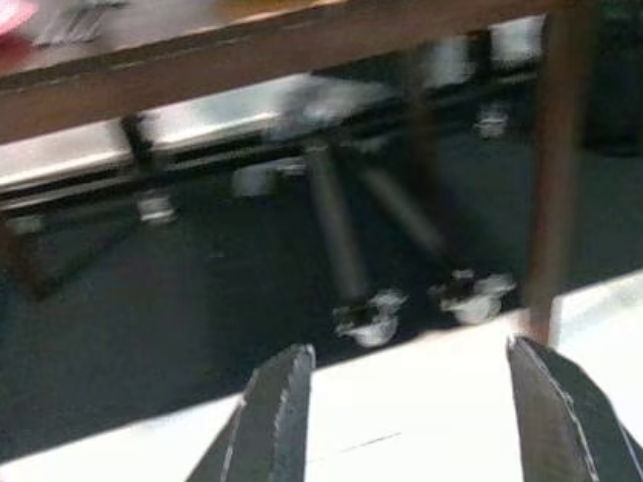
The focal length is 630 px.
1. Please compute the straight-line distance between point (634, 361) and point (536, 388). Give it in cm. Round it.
105 centimeters
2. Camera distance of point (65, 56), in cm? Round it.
63 centimeters
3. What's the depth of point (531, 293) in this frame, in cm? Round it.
98 centimeters
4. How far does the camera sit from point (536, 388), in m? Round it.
0.09 meters
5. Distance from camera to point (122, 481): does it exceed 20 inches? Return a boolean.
True
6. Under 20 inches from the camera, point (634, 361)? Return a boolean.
False
